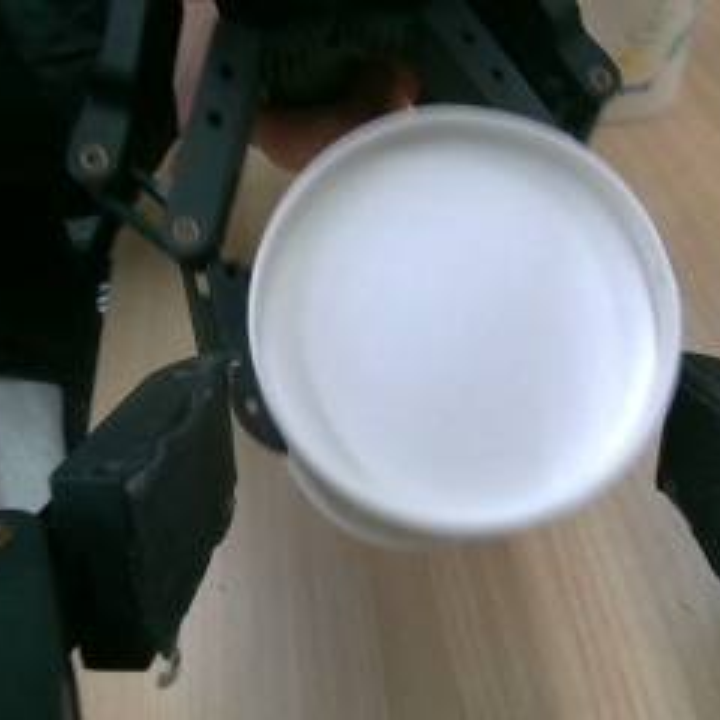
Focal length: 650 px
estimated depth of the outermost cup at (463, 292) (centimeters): 8.7
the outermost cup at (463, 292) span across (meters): 0.059
